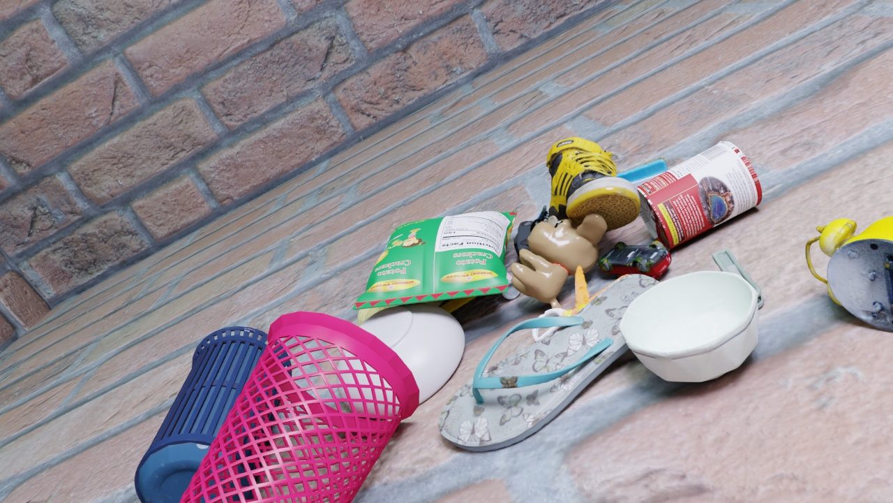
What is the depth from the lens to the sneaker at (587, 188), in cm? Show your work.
Opposite edges: (550, 201), (640, 201)
Actual span parallel to the image plane ≈ 11.4 cm
Span in the image = 640 − 550 = 90 px
Focal length ≈ 640 px
Distance from the camera = focal length × actual span / span in the image = 640 × 11.4 / 90 = 81.1 cm
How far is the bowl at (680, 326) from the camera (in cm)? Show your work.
Opposite edges: (619, 326), (758, 326)
Actual span parallel to the image plane ≈ 12.3 cm
Span in the image = 758 − 619 = 139 px
Distance from the camera = focal length × actual span / span in the image = 640 × 12.3 / 139 = 56.6 cm
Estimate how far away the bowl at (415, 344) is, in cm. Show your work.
Opposite edges: (377, 312), (438, 390)
Actual span parallel to the image plane ≈ 12.4 cm
Span in the image = √((438 − 377)² + (390 − 312)²) = 99 px
Distance from the camera = focal length × actual span / span in the image = 640 × 12.4 / 99 = 80.2 cm
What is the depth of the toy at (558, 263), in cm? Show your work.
Opposite edges: (595, 214), (542, 302)
Actual span parallel to the image plane ≈ 12.5 cm
Span in the image = √((595 − 542)² + (302 − 214)²) = 103 px
Distance from the camera = focal length × actual span / span in the image = 640 × 12.5 / 103 = 77.7 cm
